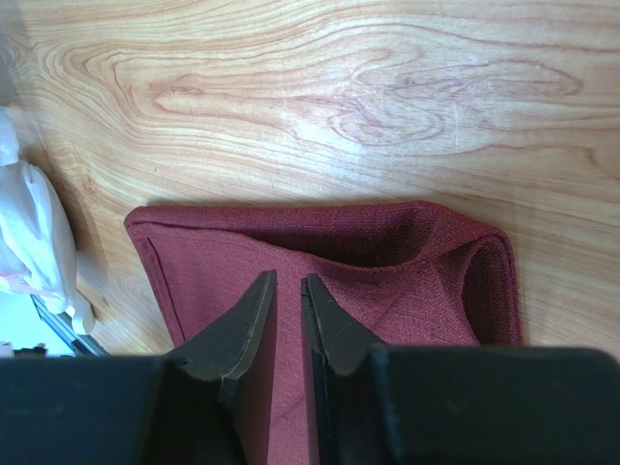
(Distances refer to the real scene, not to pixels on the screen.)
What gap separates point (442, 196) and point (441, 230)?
0.041 ft

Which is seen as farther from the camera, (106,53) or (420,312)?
(106,53)

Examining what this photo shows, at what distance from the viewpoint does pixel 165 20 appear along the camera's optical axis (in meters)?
0.203

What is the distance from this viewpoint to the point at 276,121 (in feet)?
0.599

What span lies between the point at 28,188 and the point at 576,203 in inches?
16.88

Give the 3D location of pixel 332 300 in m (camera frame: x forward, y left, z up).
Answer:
(0.111, -0.006, -0.018)

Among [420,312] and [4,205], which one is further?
[4,205]

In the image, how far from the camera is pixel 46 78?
1.067 feet

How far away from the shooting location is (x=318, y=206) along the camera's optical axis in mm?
186

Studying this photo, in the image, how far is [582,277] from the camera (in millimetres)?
128

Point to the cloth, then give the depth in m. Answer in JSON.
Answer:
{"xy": [385, 261], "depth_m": 0.170}

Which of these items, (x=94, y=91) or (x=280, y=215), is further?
(x=94, y=91)

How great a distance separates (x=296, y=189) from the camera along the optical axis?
19.1cm

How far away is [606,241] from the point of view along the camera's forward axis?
120 mm

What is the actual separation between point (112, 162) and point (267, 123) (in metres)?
0.179

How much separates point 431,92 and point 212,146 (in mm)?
124

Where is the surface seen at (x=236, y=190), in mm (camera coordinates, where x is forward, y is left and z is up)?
(221, 40, 23)

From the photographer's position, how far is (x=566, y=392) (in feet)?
0.108
